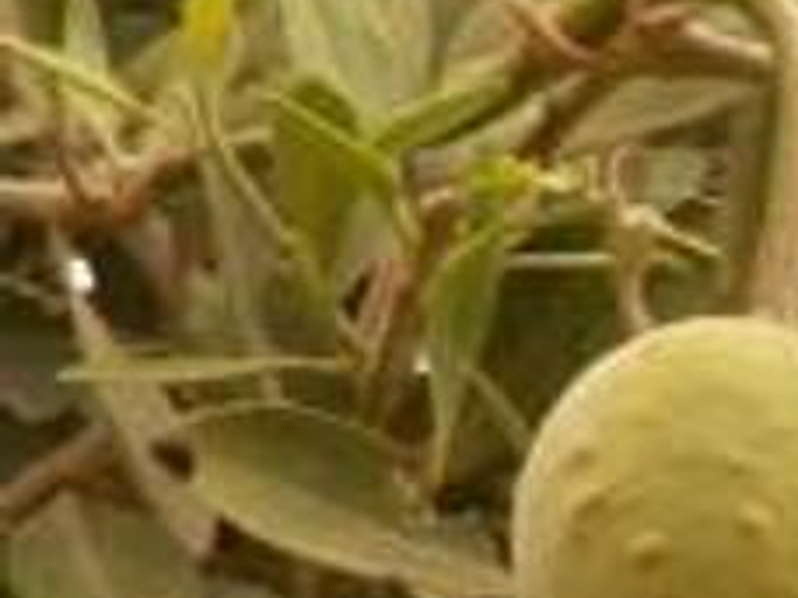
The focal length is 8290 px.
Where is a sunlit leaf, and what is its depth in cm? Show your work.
Position in the image: (330, 498)
Opposite edges: (190, 424), (505, 592)
Span in the image = √((505 − 190)² + (592 − 424)²) = 357 px
Real span ≈ 4.2 cm
Depth = focal length × real span ÷ span in the image = 8290 × 4.2 ÷ 357 = 97.5 cm
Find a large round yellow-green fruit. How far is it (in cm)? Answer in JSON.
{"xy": [722, 547], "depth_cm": 82.1}
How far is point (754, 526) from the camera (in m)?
0.820
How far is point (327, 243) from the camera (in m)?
1.001
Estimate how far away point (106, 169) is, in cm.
102.8
